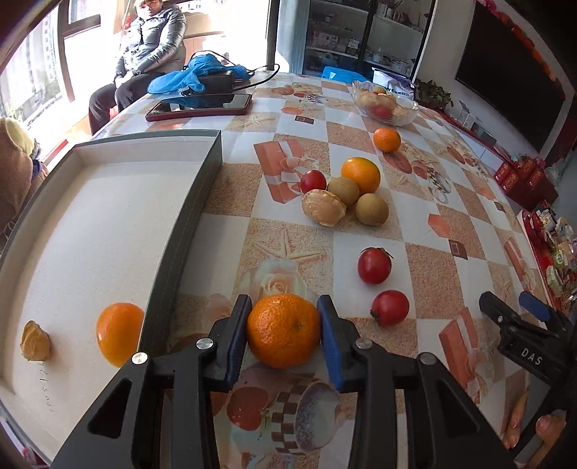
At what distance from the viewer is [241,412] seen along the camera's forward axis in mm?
93

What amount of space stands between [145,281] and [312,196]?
0.129 m

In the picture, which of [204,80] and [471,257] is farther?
[204,80]

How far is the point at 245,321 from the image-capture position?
0.100 meters

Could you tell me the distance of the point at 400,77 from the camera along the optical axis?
1.091m

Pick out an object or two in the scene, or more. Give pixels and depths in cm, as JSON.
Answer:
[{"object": "tomato", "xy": [313, 181], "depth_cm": 16.8}, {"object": "table", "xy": [426, 285], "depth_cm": 14.6}, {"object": "orange fruit", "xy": [361, 175], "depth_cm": 16.7}, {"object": "grey tray", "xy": [188, 224], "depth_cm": 13.5}, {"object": "mandarin", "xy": [284, 330], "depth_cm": 9.3}, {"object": "pale peeled-looking fruit", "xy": [323, 208], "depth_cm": 15.0}]

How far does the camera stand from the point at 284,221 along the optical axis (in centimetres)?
16.5

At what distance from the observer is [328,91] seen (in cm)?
36.5

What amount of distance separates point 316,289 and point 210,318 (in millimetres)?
68

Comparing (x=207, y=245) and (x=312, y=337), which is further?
(x=207, y=245)

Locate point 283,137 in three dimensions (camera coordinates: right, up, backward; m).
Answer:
(0.001, 0.123, -0.232)

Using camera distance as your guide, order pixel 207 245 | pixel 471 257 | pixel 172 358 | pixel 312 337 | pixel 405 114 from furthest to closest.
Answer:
pixel 405 114, pixel 471 257, pixel 207 245, pixel 312 337, pixel 172 358

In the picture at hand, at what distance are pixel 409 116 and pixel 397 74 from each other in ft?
5.168

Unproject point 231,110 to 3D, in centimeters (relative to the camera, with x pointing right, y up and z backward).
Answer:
(-7.0, 18.6, -25.6)

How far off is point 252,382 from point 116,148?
0.260m

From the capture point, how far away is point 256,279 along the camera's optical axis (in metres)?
0.138

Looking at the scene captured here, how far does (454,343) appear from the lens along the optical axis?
0.396 ft

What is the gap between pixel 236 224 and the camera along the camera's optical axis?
0.160m
